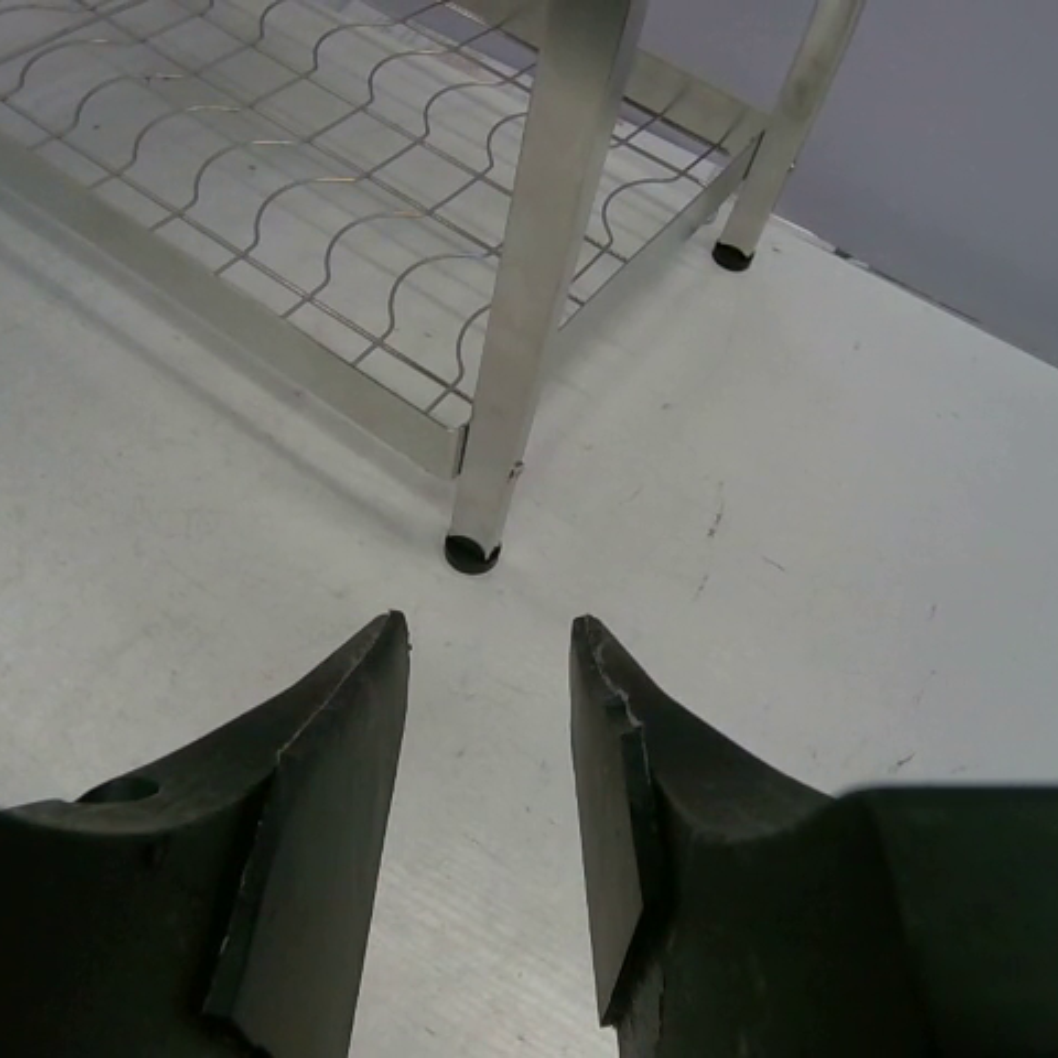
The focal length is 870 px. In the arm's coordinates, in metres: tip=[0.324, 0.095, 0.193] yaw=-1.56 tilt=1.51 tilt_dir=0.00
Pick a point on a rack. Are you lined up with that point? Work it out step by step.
Rack: pixel (393, 197)
Spot straight below the gripper: (416, 888)
Error right in the image ≈ -0.044 m
Error up in the image ≈ 0.361 m
Image right, in the arm's axes = (cos(yaw), sin(yaw)) = (cos(-1.56), sin(-1.56)) = (0.011, -1.000)
Image up, in the arm's axes = (-sin(yaw), cos(yaw)) = (1.000, 0.011)
Move = error right * image right + error up * image up = -0.044 * (0.011, -1.000) + 0.361 * (1.000, 0.011) = (0.361, 0.048) m
Goal = tip + move = (0.324, 0.095) + (0.361, 0.048) = (0.685, 0.143) m
Length of the move = sqrt(0.361^2 + 0.048^2) = 0.364 m
Lined up (within 0.02 m)? 0.364 >= 0.02, so no
